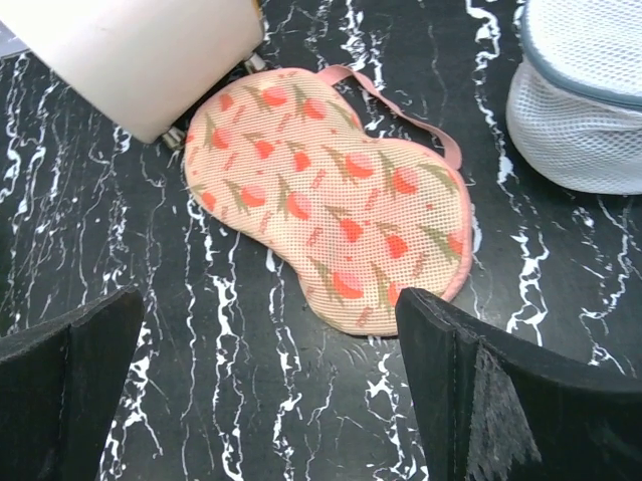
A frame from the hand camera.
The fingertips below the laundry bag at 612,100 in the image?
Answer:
yes
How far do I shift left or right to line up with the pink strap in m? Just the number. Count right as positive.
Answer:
0.062
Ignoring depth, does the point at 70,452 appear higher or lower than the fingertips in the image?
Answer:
lower
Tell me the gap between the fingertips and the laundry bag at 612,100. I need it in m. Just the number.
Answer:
0.268
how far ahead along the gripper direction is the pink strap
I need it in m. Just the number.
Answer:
0.372
